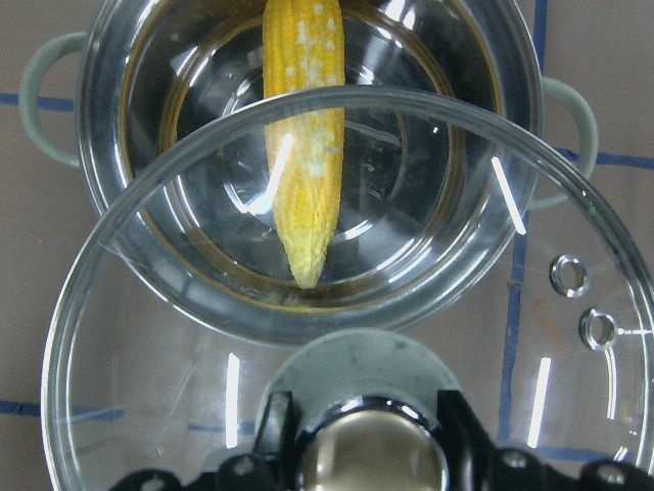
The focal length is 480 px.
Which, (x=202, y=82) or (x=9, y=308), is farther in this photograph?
(x=9, y=308)

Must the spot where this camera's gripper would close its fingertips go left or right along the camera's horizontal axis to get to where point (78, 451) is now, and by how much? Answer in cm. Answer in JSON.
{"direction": "left", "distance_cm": 10.8}

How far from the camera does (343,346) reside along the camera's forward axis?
0.15m

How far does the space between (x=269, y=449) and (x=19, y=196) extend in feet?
1.17

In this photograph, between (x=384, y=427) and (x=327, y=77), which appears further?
(x=327, y=77)

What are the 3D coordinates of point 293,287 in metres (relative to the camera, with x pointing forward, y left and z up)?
(0.282, 0.021, -0.025)

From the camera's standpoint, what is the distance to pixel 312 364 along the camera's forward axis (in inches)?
5.90

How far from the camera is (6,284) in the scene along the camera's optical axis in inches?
14.77

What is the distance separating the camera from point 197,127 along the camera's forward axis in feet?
1.06

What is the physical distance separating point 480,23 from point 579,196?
4.74 inches

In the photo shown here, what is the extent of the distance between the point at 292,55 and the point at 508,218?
0.15 metres

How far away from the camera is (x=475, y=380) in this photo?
1.246ft

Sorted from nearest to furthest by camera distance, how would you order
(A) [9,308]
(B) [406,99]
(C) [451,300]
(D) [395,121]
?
(B) [406,99] → (C) [451,300] → (D) [395,121] → (A) [9,308]

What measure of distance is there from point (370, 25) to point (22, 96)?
0.687ft

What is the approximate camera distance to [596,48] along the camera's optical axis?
0.39 meters

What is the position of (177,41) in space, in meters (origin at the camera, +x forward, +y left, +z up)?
(0.279, 0.089, 0.120)

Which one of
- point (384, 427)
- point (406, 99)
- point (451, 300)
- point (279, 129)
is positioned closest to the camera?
point (384, 427)

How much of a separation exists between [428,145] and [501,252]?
0.10 metres

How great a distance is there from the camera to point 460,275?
0.25 metres

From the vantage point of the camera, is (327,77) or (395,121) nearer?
(327,77)

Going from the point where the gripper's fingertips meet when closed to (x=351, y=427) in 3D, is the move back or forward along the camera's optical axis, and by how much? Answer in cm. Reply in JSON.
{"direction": "back", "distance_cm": 3.2}

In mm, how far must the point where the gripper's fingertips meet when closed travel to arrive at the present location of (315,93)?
121

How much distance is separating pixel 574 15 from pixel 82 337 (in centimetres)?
42.4

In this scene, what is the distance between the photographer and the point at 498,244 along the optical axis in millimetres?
247

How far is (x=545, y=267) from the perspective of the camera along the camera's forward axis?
38.3 cm

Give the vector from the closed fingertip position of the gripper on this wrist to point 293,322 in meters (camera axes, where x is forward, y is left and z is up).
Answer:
(0.100, 0.031, 0.015)

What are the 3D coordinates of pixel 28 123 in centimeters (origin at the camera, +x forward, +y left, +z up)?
(25.0, 15.9, 6.5)
